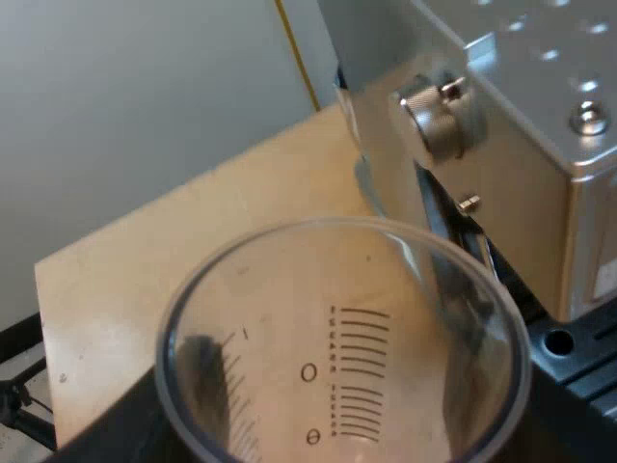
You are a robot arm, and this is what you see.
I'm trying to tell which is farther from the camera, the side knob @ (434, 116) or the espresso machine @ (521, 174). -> side knob
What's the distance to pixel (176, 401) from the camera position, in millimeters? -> 90
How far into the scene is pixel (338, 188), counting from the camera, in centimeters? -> 60.3
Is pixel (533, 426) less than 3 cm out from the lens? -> no
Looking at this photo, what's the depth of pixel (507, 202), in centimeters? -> 22.3
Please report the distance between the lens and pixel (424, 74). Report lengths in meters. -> 0.242
